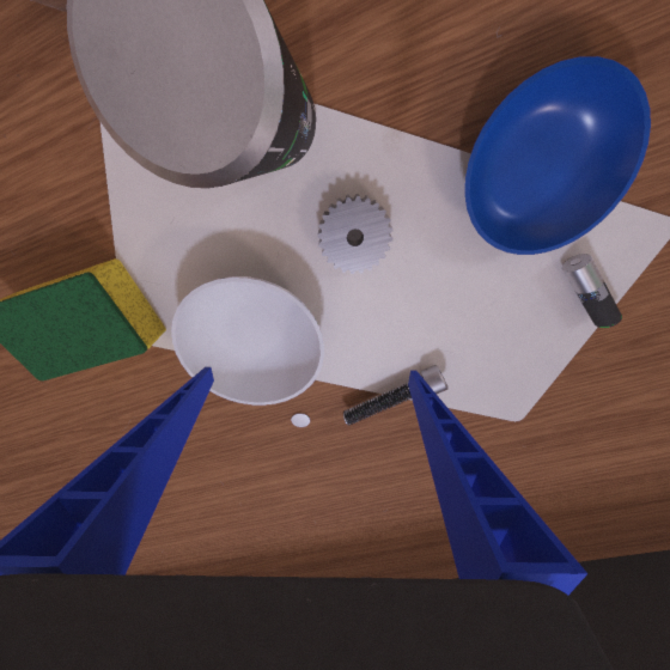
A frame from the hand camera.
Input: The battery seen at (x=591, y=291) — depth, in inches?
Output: 8.9 inches.
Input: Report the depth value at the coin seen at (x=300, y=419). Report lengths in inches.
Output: 12.7 inches.
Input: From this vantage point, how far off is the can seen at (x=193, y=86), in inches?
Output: 3.0 inches.
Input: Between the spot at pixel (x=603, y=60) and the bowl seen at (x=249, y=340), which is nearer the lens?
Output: The spot at pixel (x=603, y=60).
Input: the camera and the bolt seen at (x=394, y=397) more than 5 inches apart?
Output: Yes.
